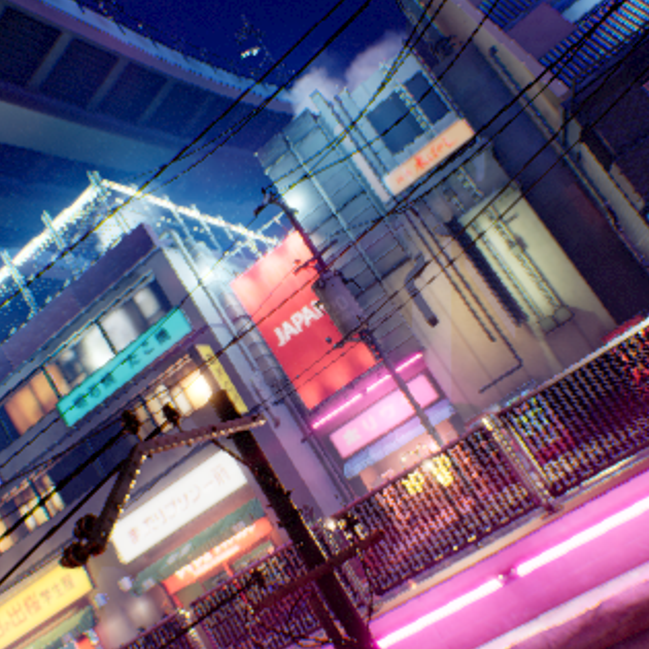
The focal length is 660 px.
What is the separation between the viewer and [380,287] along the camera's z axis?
2005 centimetres

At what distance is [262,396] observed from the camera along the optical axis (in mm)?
19996

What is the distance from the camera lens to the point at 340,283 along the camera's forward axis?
17149 millimetres

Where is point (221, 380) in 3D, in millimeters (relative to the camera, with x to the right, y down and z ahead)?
(-3112, 1707, 19634)

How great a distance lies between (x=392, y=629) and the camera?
7582mm

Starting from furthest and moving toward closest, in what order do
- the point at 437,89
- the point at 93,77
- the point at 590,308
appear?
the point at 93,77, the point at 437,89, the point at 590,308

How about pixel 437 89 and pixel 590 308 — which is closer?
pixel 590 308

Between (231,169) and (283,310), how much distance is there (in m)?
24.4

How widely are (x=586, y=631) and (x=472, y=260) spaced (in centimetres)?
1262

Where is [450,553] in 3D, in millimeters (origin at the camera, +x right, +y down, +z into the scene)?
(1514, 2790, 7881)

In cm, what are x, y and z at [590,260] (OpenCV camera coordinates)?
(831, -195, 2094)

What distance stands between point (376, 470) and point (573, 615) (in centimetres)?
1644

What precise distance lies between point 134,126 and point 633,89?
27254 millimetres

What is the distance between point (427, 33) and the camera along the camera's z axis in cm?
2489

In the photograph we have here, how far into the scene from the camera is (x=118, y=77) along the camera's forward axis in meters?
32.5

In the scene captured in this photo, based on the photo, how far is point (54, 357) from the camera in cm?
2256

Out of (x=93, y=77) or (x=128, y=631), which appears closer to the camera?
(x=128, y=631)

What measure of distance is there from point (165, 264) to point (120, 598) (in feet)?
36.9

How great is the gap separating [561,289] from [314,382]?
7.86 meters

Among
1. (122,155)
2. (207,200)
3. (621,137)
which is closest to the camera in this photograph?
(621,137)

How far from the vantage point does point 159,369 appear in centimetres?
2096

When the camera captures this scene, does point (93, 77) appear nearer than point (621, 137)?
No

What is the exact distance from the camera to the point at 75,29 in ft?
95.3
